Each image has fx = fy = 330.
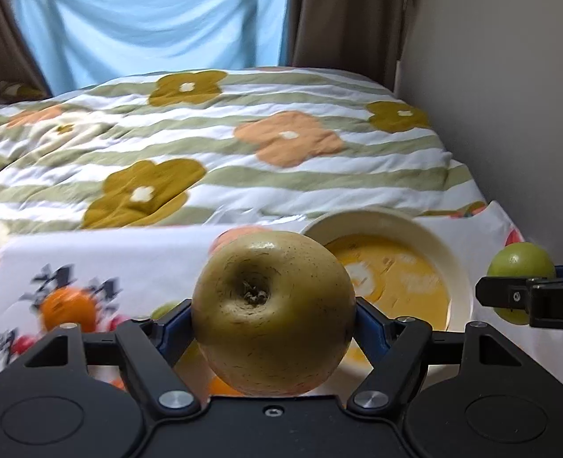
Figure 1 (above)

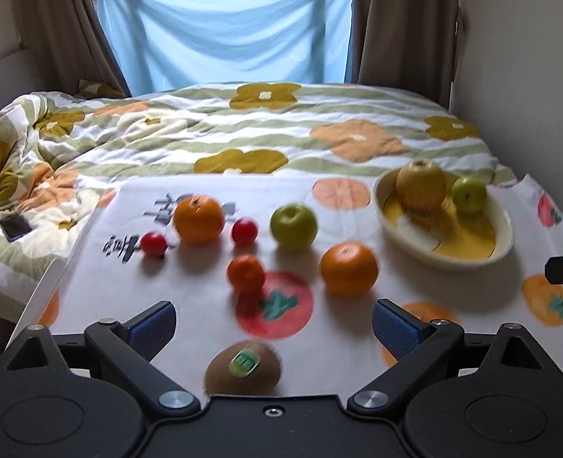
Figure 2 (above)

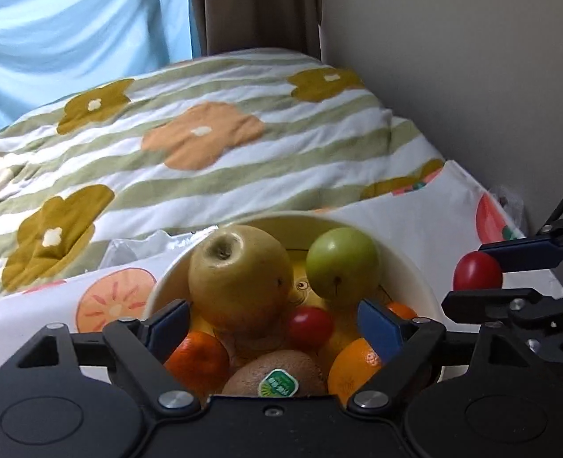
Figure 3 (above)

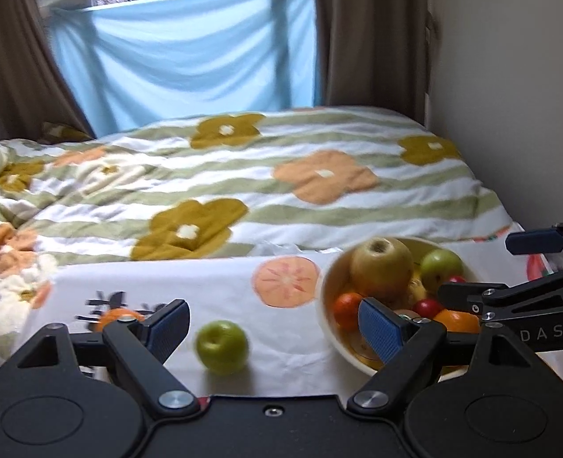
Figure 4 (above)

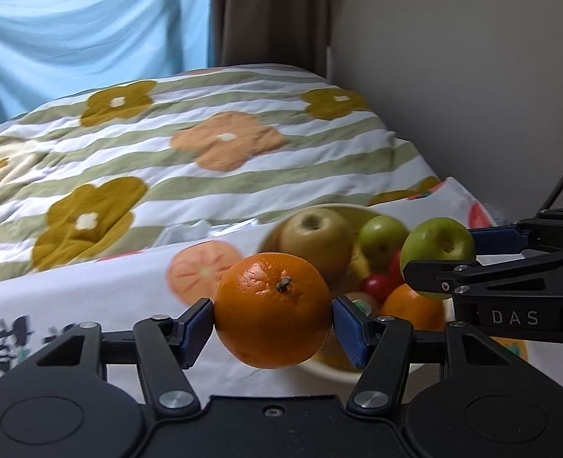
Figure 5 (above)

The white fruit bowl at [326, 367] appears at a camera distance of 24 centimetres.
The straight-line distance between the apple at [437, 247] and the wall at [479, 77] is 82 centimetres.
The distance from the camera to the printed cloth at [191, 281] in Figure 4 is 40 centimetres.
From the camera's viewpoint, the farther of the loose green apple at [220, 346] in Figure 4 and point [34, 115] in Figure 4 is point [34, 115] in Figure 4.
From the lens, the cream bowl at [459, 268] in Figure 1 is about 32 centimetres away.
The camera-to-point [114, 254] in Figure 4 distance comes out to 73 centimetres.
